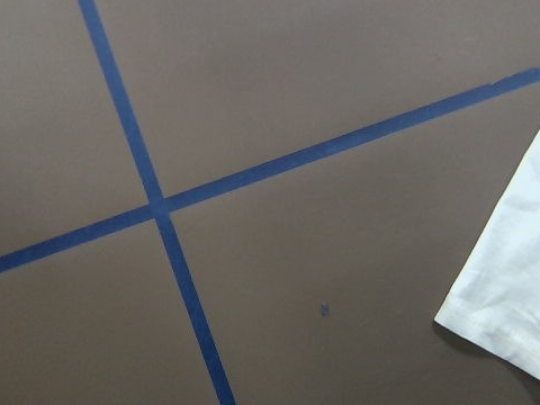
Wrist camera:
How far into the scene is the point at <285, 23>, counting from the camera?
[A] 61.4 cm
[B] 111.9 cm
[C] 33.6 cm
[C]
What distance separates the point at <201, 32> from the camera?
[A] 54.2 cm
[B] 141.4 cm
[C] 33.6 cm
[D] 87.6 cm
[C]
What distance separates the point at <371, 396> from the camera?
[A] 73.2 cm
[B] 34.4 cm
[B]
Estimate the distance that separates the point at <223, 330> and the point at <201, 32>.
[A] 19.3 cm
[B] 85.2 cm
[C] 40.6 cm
[A]
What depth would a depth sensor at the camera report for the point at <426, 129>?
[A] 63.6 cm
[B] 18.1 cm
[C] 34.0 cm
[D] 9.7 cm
[C]
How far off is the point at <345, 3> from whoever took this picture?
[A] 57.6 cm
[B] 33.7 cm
[B]
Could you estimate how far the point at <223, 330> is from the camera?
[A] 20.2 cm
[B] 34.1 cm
[B]
